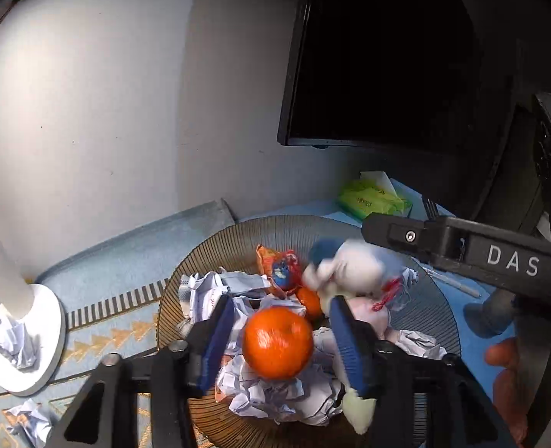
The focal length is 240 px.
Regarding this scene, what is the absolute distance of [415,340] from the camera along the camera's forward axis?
0.488ft

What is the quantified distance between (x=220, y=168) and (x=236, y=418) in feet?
1.00

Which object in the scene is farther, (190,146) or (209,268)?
(190,146)

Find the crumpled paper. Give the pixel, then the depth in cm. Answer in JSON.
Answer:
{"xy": [279, 395], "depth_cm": 11.8}

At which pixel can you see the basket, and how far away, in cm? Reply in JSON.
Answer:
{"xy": [214, 265], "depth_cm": 23.3}

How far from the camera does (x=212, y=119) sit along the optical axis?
11.08 inches

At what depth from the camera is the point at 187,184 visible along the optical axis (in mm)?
311

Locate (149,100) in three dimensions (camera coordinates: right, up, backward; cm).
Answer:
(-14.6, 14.6, -22.1)

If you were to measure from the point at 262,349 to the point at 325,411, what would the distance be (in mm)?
96

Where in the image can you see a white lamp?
(17, 310)

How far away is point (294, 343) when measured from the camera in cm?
9.0

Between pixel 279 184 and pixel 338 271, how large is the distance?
0.26 metres

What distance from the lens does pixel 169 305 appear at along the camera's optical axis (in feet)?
0.55

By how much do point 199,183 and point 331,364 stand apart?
0.28 m

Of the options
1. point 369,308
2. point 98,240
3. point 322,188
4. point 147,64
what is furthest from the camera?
point 322,188

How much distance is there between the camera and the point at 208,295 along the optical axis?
153mm

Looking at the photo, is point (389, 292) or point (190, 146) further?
point (190, 146)

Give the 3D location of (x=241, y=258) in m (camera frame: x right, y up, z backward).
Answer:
(-0.038, -0.039, -0.263)

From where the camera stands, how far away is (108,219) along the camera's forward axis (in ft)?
0.84

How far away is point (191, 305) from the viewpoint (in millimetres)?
151
